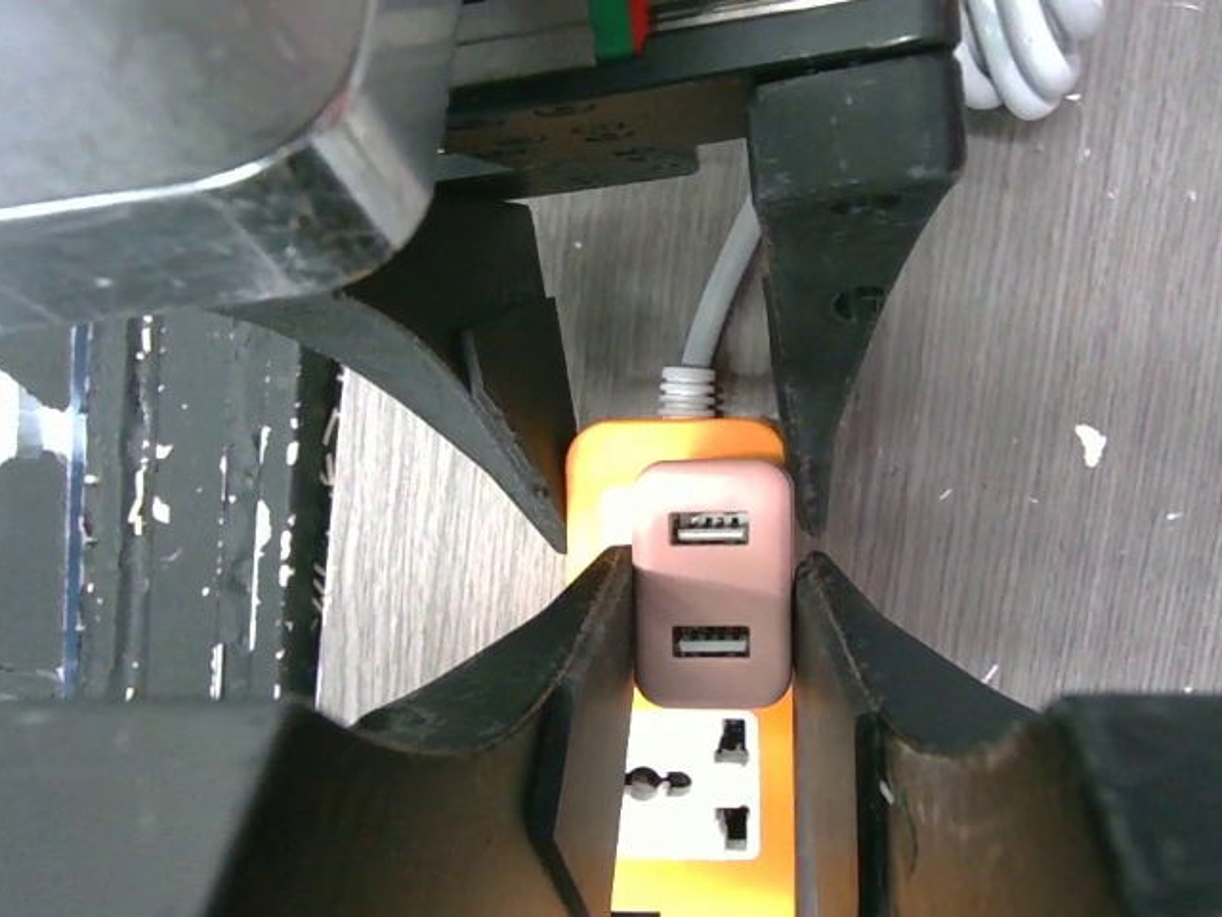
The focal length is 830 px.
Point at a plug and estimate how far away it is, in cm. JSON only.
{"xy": [713, 524], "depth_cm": 13.4}
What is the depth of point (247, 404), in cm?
21.6
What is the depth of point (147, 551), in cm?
22.2
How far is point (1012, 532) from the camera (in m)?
0.21
